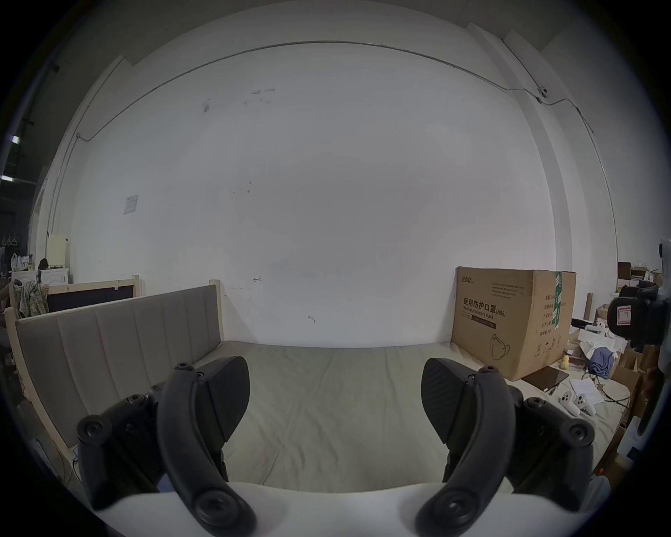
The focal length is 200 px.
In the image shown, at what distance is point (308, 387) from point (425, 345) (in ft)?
2.540

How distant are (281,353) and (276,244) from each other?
2.022ft

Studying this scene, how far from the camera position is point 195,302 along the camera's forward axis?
0.834 meters

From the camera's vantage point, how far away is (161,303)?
0.591 metres

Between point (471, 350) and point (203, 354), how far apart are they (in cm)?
148.0

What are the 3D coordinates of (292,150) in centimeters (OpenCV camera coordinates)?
(-27.8, -76.1, 110.4)

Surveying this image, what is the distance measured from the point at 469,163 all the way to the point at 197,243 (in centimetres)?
198.3

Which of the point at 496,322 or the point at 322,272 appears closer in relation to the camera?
the point at 496,322

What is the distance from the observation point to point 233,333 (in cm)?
112.0

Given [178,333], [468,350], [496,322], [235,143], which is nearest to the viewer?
[178,333]

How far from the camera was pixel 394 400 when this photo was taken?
0.595 metres

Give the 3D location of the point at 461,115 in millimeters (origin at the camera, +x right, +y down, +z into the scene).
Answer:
(1027, -1260, 1087)

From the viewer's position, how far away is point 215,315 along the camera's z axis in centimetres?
101.9

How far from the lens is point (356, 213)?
3.673ft

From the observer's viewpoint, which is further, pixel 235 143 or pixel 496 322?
pixel 235 143

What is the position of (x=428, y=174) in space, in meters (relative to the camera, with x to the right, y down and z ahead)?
(0.604, -0.615, 1.111)

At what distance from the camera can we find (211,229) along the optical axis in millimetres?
1105

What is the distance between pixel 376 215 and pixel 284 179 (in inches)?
23.54

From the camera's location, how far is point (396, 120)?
1100mm

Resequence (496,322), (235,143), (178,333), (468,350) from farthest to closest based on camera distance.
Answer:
(235,143)
(468,350)
(496,322)
(178,333)

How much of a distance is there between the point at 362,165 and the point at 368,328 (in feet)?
3.246

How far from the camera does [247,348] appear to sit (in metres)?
1.011
